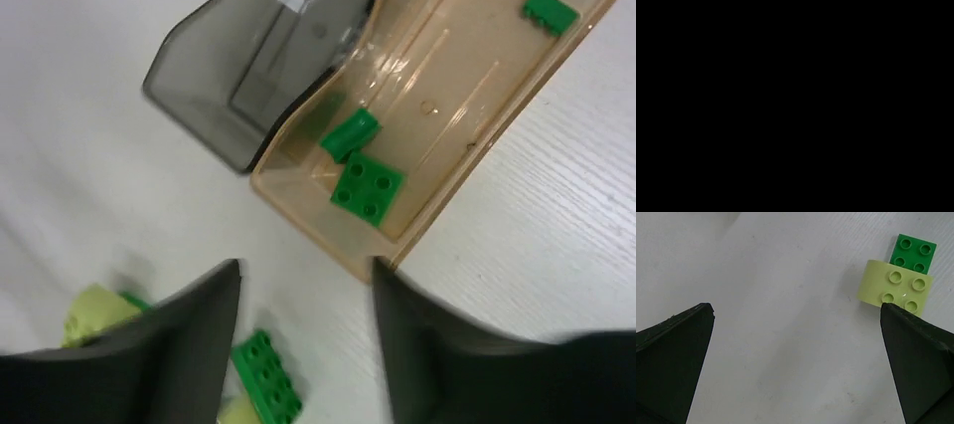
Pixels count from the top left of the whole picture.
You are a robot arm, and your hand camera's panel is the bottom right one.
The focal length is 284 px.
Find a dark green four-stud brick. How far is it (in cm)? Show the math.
Location: (914, 253)
Opposite edges: (894, 247), (931, 259)
Span in the image = √((931 - 894)² + (259 - 247)²) = 39 px
Real span ≈ 3.1 cm
Depth = focal length × real span / span in the image = 284 × 3.1 / 39 = 22.6 cm
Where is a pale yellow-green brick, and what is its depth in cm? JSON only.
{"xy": [897, 290], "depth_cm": 19.5}
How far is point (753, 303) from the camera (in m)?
0.272
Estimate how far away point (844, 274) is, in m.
0.254
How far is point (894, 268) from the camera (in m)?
0.197
